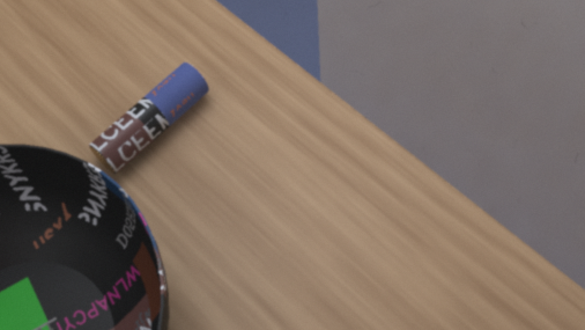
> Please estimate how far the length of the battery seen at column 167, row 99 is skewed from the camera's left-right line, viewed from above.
47°.
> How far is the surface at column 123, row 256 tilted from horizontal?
43°.
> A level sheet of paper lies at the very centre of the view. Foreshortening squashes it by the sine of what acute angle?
61°.
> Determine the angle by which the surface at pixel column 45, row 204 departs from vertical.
38°.
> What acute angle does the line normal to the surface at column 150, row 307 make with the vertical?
49°.
